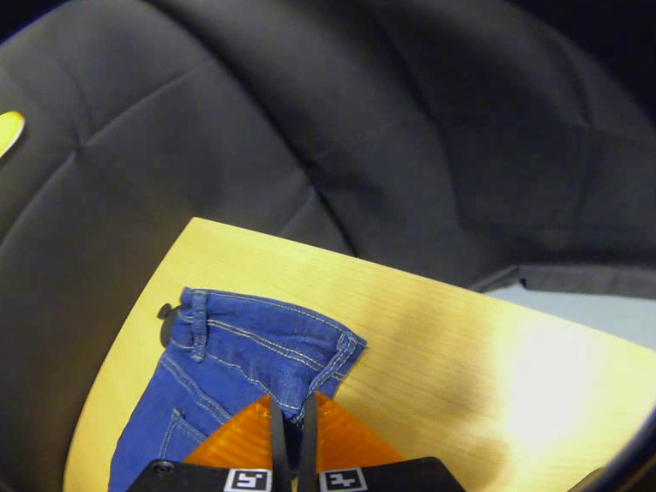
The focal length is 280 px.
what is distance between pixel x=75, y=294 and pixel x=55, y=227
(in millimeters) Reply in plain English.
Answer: Looks like 108 mm.
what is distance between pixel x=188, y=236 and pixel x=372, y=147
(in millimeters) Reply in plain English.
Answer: Looks like 353 mm.
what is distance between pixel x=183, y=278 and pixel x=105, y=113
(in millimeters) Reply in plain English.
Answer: Looks like 275 mm.
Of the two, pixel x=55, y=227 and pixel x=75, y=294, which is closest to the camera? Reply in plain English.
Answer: That would be pixel x=55, y=227.
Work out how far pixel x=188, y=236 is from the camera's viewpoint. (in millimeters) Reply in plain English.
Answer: Approximately 372 mm.
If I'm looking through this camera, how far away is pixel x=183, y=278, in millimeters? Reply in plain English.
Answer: 314 mm, roughly.
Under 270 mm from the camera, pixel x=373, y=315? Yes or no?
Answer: yes
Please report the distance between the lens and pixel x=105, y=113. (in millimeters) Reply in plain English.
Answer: Estimated at 208 mm.
